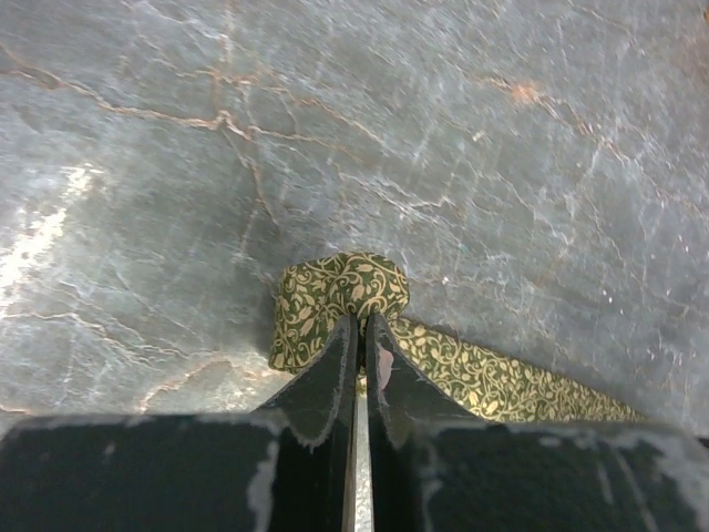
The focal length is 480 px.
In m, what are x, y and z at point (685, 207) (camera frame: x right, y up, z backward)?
(0.216, 0.038, -0.304)

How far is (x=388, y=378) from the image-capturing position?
0.096 metres

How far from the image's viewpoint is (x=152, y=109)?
17.5 cm

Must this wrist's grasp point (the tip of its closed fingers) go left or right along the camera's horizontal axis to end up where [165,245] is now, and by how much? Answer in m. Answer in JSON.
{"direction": "left", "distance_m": 0.073}

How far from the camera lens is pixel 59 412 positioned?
17.3 cm

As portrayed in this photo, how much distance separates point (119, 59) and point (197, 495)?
0.179 m

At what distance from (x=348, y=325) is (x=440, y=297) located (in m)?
0.107

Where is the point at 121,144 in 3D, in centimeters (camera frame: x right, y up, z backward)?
(-8.3, 4.3, -17.2)

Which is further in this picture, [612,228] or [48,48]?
[612,228]

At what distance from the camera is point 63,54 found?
16.2 cm

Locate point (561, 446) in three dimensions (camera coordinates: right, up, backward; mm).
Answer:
(14, -12, -32)

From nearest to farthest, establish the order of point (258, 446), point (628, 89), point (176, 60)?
point (258, 446) → point (176, 60) → point (628, 89)

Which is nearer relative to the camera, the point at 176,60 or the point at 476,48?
the point at 176,60

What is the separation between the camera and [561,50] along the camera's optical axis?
24.8 centimetres

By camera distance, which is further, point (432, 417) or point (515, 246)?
point (515, 246)

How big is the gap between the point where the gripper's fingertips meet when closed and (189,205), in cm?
8.4

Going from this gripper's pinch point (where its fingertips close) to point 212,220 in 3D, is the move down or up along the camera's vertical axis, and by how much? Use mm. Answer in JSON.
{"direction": "up", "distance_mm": 37}

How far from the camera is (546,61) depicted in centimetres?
24.5

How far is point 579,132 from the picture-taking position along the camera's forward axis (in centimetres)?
25.9

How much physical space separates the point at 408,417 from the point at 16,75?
0.551ft

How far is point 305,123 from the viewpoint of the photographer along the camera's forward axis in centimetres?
19.8

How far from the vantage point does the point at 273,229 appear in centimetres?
19.7

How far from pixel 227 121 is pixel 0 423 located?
0.133 meters

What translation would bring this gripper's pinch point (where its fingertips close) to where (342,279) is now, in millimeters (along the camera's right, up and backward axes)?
(-6, 15, -6)

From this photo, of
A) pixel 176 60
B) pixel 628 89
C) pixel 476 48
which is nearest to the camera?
pixel 176 60

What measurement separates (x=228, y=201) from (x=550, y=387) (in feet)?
0.635

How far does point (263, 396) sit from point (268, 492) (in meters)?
0.177
